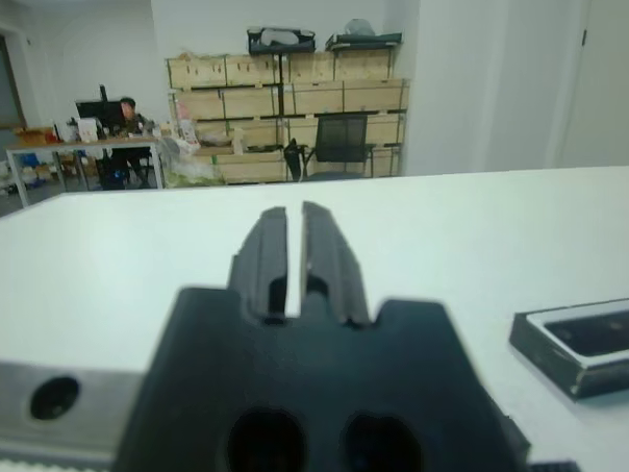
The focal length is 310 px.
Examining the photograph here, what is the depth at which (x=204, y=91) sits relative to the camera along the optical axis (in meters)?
2.42

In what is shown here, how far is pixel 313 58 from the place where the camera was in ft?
7.93

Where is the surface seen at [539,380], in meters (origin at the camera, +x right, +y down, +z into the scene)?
(0.121, 0.078, 0.172)

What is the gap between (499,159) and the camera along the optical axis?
2.25m

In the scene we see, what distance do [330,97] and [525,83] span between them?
4.230 ft

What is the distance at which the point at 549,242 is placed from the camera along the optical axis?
34.2 cm

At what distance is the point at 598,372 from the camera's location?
0.509 feet

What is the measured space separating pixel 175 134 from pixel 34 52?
2700 mm

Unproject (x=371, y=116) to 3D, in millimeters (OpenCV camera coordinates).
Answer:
(426, -907, 2369)

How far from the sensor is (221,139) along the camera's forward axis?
8.024 ft

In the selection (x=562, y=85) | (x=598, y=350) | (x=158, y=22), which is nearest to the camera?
(x=598, y=350)

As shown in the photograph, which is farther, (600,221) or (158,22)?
(158,22)

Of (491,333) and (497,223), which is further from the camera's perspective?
(497,223)

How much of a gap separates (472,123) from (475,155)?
0.732 feet

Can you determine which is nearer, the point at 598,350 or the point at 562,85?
the point at 598,350

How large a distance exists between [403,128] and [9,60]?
4.61 m

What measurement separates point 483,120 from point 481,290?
2350mm

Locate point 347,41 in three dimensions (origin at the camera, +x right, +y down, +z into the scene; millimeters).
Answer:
(250, -1501, 2395)

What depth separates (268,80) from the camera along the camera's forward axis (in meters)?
2.40

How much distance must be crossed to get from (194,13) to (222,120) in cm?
104.1

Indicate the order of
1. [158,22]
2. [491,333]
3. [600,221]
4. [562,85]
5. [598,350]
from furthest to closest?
[158,22]
[562,85]
[600,221]
[491,333]
[598,350]

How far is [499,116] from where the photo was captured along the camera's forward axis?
7.138ft

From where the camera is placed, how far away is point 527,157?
222.6cm
